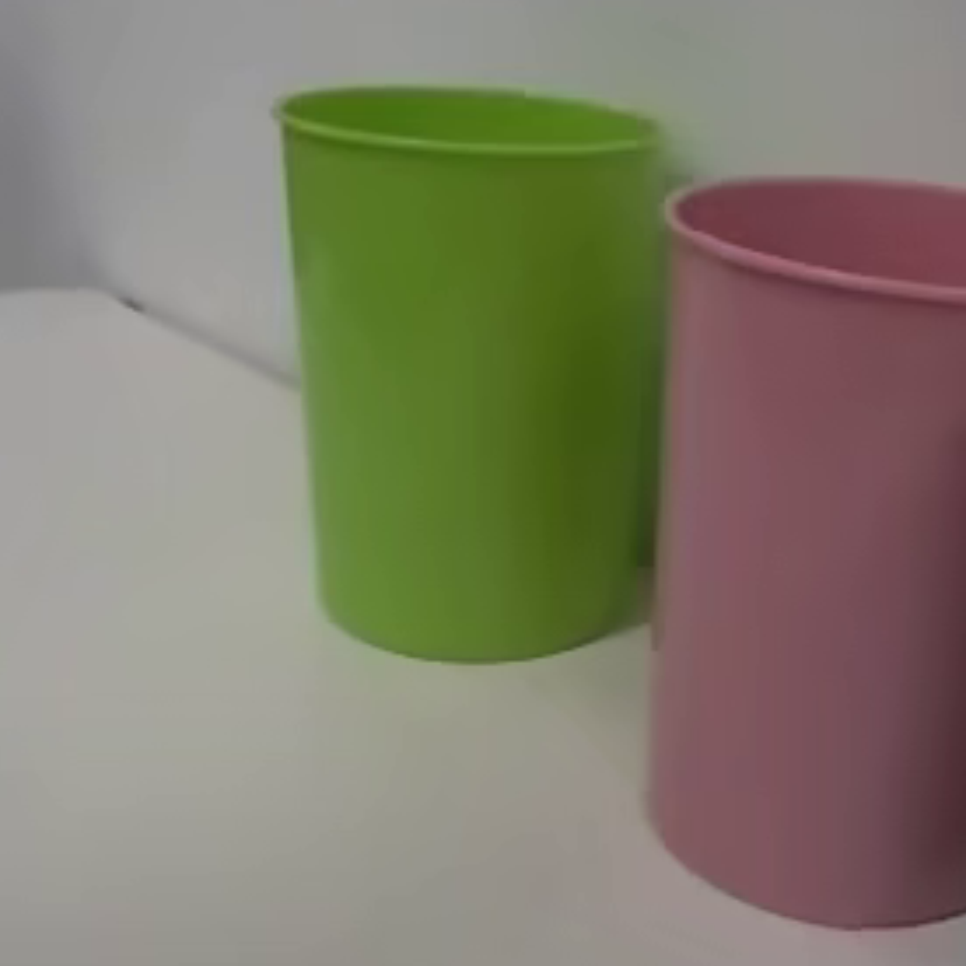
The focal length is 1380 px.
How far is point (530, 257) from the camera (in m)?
0.529
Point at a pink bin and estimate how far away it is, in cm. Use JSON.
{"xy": [866, 449], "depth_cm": 38.6}
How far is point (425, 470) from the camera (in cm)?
57.0
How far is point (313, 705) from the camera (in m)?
0.574
